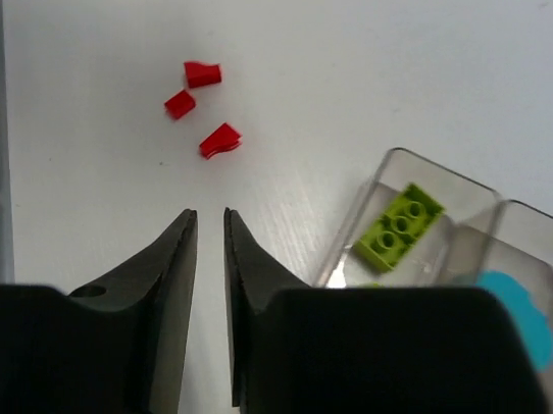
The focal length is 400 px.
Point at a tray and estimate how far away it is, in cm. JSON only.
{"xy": [447, 253], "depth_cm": 30.6}
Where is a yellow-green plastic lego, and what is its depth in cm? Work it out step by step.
Position in the image: (395, 233)
Endpoints: (368, 262), (428, 195)
Apparent size = √((428 − 368)² + (262 − 195)²) = 90 px
Real size ≈ 6.7 cm
Depth = focal length × real size ÷ apparent size = 400 × 6.7 ÷ 90 = 29.8 cm
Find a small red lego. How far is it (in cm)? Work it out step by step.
Position in the image: (224, 139)
Endpoints: (204, 158), (235, 131)
Apparent size = √((235 − 204)² + (158 − 131)²) = 41 px
Real size ≈ 3.4 cm
Depth = focal length × real size ÷ apparent size = 400 × 3.4 ÷ 41 = 33.2 cm
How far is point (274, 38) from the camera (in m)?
0.39
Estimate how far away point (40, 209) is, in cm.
33.0
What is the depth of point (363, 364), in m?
0.03
